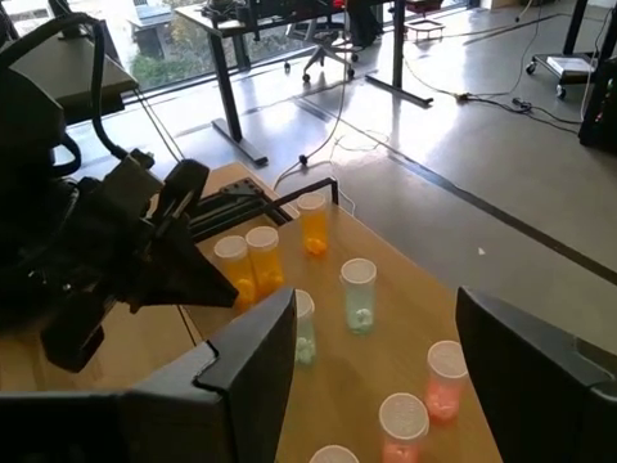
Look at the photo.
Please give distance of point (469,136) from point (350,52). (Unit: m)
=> about 1.52 m
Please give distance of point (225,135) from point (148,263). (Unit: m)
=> about 2.69 m
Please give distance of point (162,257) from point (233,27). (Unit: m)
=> about 2.04 m
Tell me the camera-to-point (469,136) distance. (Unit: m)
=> about 2.57 m
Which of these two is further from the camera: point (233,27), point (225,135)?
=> point (225,135)
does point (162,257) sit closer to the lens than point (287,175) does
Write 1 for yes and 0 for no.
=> 1
